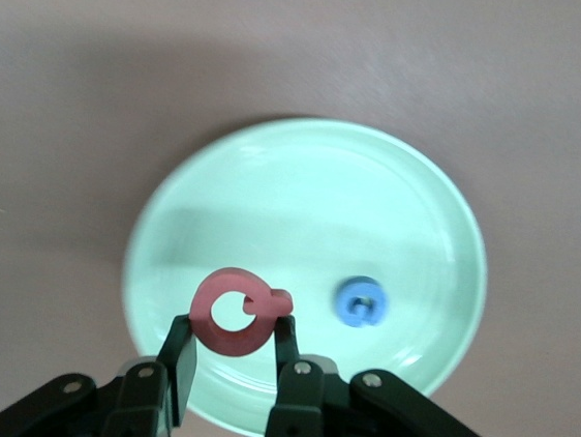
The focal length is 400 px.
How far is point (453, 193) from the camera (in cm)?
21.2
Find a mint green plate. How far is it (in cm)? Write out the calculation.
Pixel: (311, 204)
Edge pixels: (137, 222), (486, 272)
Size in the image = sqrt((486 - 137)^2 + (272 - 222)^2) = 353 px
Real size: about 19.2 cm
Distance = focal length * real size / size in the image = 400 * 19.2 / 353 = 21.8 cm
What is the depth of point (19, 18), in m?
0.206
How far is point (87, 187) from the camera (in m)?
0.229
